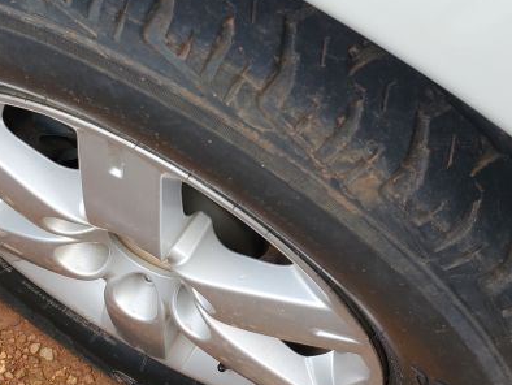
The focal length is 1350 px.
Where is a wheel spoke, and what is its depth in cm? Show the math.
Pixel: (261, 294)
Endpoints: (176, 247), (365, 346)
Size in pixels = √((365 − 176)² + (346 − 247)²) = 213 px
Physical size ≈ 17.0 cm
Distance = focal length × physical size ÷ size in pixels = 1350 × 17.0 ÷ 213 = 107.7 cm
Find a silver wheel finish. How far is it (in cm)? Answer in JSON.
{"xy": [146, 255], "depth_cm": 120.2}
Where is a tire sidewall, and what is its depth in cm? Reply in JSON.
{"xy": [192, 132], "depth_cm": 93.3}
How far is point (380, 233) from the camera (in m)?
0.92
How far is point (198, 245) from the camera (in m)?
1.10
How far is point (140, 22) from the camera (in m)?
0.92
